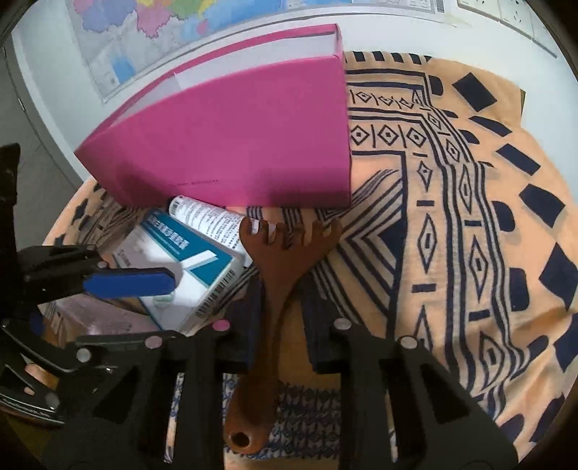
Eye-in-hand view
The surface at x=412, y=89 and the surface at x=116, y=185: which one is nearer to the camera? Answer in JSON.
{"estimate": "surface at x=116, y=185"}
The surface at x=359, y=182 is how far from the camera? (Unit: millimetres) Answer in JSON.
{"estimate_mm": 169}
distance the surface at x=116, y=185 and the surface at x=412, y=89
(Unit: millimetres) Answer in JSON.
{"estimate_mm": 423}
What is the distance between the camera and the surface at x=223, y=169? (Unit: millimetres) Answer in JSON.
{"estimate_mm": 150}
Say the depth of the surface at x=244, y=210. (Unit: millimetres) Answer in JSON.
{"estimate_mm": 180}
So how far away from us is the surface at x=401, y=340 in this picture? (Unit: millimetres) Answer in JSON.
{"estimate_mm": 65}
